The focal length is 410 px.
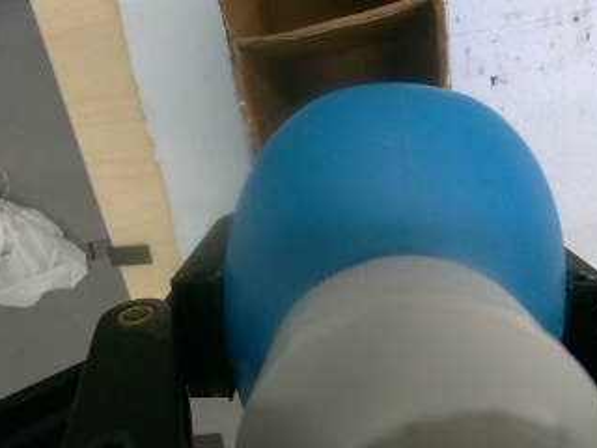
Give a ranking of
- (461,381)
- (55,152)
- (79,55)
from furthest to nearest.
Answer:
(55,152) > (79,55) > (461,381)

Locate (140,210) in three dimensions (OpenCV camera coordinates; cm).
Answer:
(-15.5, -1.4, 41.5)

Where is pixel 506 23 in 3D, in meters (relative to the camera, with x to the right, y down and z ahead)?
(0.169, -0.163, 0.314)

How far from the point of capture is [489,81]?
1.073ft

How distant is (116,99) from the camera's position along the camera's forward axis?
0.387 meters

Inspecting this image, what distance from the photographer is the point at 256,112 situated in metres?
0.209

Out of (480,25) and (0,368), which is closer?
(480,25)

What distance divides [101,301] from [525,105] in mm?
1211

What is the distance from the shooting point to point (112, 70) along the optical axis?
14.94 inches

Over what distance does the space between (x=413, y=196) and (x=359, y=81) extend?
28.2cm

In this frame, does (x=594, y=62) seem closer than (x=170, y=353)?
No

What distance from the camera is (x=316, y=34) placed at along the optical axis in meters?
0.194

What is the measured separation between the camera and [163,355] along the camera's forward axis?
2.93 inches

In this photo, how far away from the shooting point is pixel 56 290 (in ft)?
4.001

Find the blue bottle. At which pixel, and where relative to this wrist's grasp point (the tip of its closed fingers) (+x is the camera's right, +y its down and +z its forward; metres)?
[392,232], offset (-0.001, -0.006, -0.037)

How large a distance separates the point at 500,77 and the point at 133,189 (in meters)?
0.353

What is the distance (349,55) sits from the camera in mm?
327

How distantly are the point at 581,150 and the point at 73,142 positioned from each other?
115.1 cm
